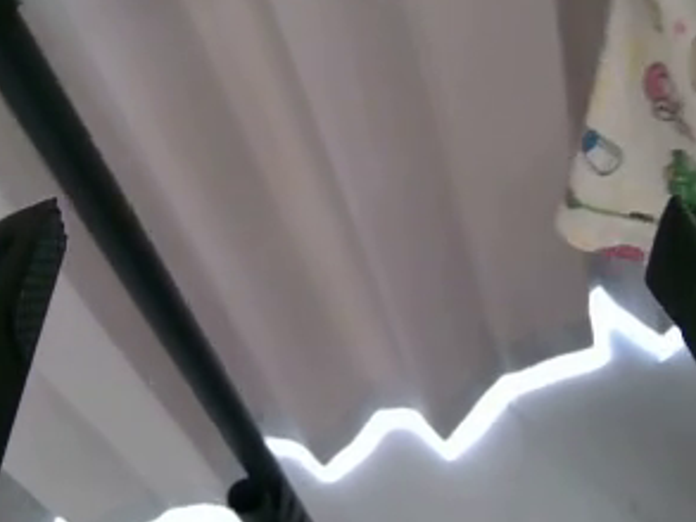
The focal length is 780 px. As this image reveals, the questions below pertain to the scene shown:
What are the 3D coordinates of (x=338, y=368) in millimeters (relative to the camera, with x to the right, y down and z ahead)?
(-18, 167, 1183)

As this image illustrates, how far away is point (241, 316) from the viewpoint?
3.463ft

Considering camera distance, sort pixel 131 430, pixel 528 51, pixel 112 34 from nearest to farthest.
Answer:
pixel 112 34 < pixel 528 51 < pixel 131 430

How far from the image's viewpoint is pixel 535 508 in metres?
1.146

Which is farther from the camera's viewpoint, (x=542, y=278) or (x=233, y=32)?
(x=542, y=278)

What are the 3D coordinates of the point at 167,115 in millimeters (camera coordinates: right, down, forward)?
(-199, -159, 826)

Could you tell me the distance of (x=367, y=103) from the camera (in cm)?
88.5

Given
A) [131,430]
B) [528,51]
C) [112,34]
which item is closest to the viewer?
[112,34]

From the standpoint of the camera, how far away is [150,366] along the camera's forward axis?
1.016 meters

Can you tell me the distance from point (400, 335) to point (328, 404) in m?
0.176

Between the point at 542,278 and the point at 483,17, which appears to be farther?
the point at 542,278

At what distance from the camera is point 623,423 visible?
1.198 metres

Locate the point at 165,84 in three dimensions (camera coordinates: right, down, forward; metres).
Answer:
(-0.196, -0.187, 0.801)

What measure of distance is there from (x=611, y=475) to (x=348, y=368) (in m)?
0.415

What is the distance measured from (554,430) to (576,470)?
6.9 centimetres

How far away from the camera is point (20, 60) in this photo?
23.3 centimetres

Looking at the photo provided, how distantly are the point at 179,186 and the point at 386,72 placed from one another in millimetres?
272

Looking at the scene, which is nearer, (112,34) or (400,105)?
(112,34)

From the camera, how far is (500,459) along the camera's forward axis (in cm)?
120.1

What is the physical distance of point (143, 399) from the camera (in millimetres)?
1057

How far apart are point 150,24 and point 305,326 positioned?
49.8 centimetres

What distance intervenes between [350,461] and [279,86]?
0.661 meters

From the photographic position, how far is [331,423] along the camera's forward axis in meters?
1.245
